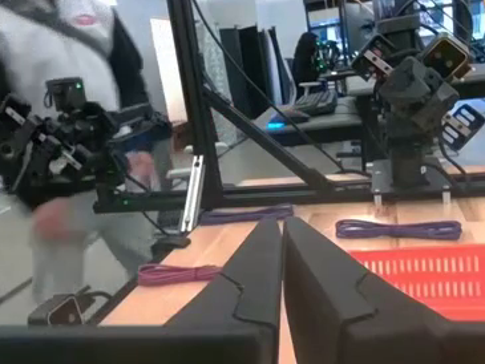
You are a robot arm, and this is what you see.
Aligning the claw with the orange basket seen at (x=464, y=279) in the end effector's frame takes twenty-one centimetres right and twenty centimetres down.
